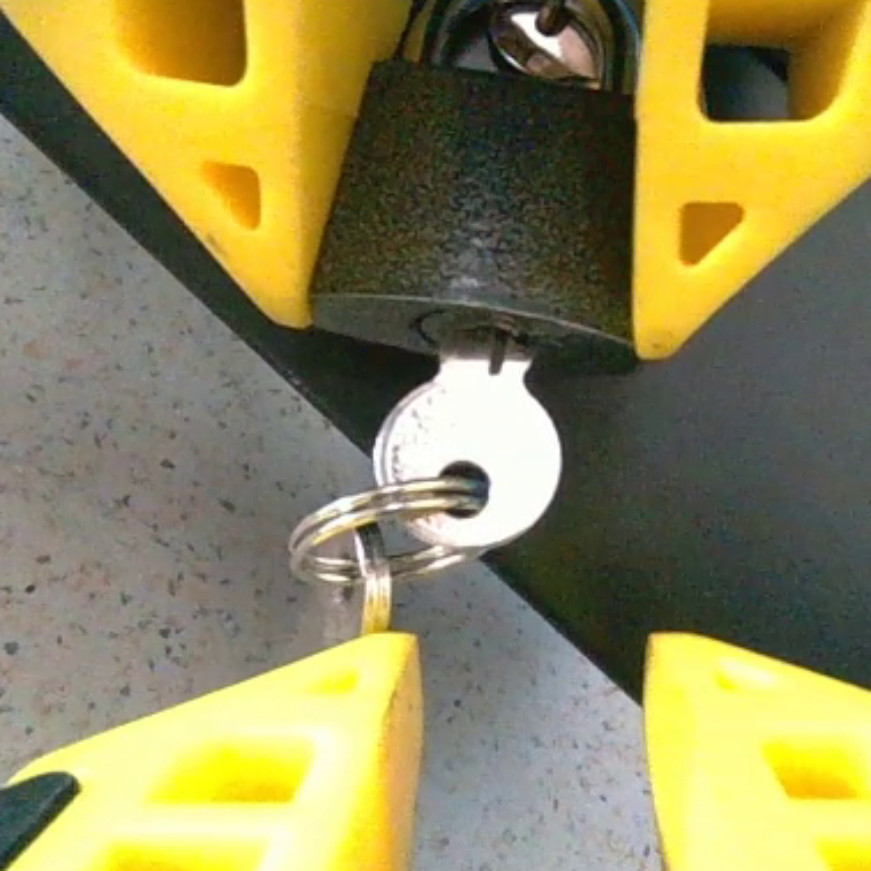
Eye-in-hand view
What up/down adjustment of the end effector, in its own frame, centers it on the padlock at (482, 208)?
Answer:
It's 4.6 cm up in the gripper's frame.
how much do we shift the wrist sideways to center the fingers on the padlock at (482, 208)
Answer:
Probably 0.5 cm to the left.
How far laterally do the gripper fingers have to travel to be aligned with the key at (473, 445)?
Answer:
Best guess: 0.6 cm to the left.
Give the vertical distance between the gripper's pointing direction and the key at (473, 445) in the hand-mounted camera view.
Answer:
Nudge it 2.4 cm up.
